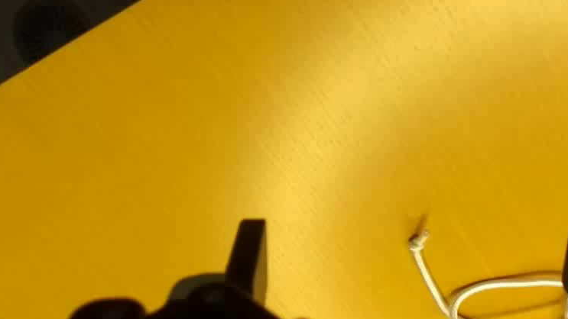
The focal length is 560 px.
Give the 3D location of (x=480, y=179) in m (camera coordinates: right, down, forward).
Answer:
(0.155, 0.016, 0.435)

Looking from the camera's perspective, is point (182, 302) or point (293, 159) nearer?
point (182, 302)

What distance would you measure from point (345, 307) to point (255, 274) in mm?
399

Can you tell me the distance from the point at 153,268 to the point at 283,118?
0.193 m

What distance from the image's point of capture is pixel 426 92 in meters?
0.408

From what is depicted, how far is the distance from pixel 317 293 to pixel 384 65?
0.219m

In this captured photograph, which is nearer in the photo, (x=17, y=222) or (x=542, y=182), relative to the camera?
(x=542, y=182)

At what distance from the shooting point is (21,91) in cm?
44.8

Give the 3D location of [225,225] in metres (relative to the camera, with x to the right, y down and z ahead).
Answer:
(-0.049, 0.057, 0.483)

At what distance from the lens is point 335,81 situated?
1.353 feet

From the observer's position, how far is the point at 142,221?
49.2 centimetres

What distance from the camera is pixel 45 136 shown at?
1.523 feet

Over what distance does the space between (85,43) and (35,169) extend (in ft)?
0.414

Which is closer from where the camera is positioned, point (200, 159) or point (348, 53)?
point (348, 53)

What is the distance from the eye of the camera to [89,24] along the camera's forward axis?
58.44 inches

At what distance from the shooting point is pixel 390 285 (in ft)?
1.610

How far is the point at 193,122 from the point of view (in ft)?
1.451

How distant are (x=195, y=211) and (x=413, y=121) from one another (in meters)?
0.197

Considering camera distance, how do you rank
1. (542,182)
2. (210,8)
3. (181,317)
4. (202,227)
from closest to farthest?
1. (181,317)
2. (210,8)
3. (542,182)
4. (202,227)

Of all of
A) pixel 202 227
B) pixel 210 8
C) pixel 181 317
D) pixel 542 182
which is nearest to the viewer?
pixel 181 317

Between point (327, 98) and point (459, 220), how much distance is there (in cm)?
15.1

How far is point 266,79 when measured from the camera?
41.9 centimetres

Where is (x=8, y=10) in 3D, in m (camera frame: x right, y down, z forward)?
(-0.712, -0.388, 1.497)
